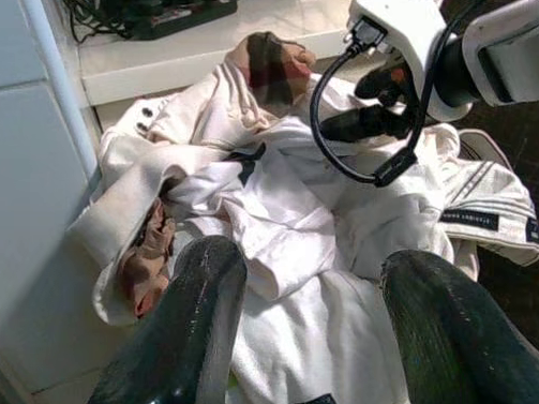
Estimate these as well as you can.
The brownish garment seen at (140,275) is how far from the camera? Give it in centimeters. Depth: 30.1 cm.
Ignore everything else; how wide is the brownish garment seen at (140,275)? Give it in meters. Approximately 0.029 m.
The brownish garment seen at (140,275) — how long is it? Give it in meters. I make the brownish garment seen at (140,275) about 0.063 m.
